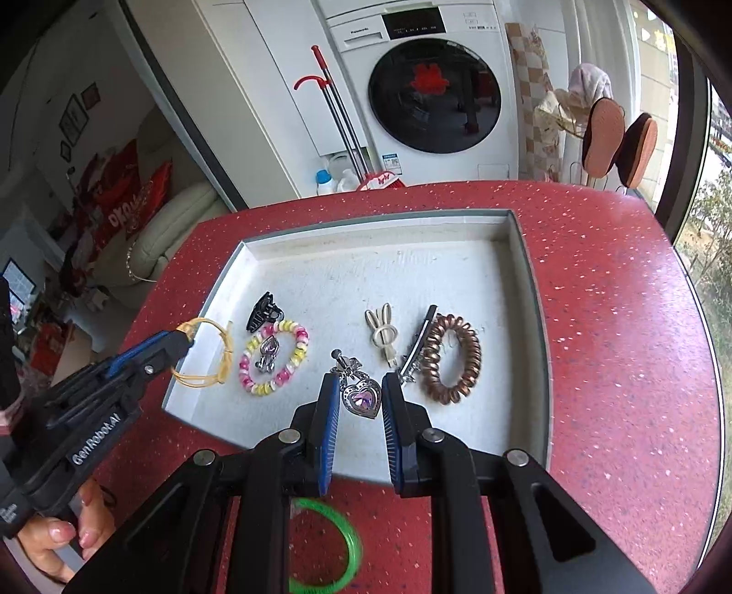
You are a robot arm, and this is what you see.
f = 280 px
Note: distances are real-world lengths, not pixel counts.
- dist point x=394, y=337 to point x=314, y=185: 111 centimeters
- distance camera to point x=406, y=241: 26 centimeters
- real distance point x=441, y=459 to point x=509, y=422: 11 centimeters
- camera depth of point x=314, y=185: 113 centimeters
- point x=420, y=425 depth value: 8 centimeters
- farther object (point x=180, y=242 | point x=509, y=422): point x=180, y=242
- point x=394, y=337 depth value: 21 centimeters
